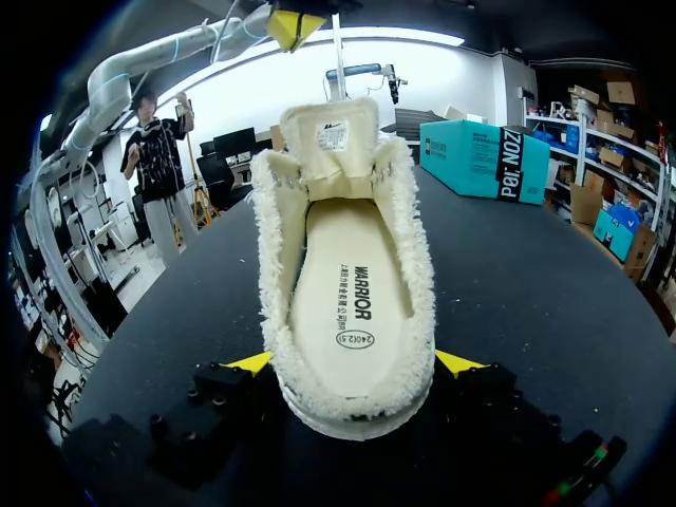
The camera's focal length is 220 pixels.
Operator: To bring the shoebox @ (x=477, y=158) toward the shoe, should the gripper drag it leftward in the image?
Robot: yes
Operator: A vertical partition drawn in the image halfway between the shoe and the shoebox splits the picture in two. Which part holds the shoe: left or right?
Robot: left
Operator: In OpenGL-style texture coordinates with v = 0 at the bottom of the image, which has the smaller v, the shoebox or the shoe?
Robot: the shoe
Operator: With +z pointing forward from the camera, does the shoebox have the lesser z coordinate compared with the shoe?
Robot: no
